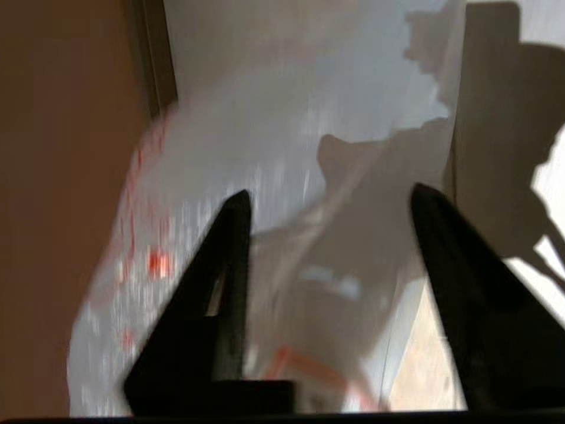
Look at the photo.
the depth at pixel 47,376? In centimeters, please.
The camera is 38.1 centimeters from pixel 47,376.
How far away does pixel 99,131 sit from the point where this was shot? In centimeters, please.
41.4 centimeters.
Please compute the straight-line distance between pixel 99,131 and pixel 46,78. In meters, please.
That's roughly 0.066 meters.
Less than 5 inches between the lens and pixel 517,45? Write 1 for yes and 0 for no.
0
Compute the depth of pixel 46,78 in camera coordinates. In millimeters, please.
373 millimeters from the camera.
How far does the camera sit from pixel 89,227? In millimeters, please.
About 408 millimeters from the camera.
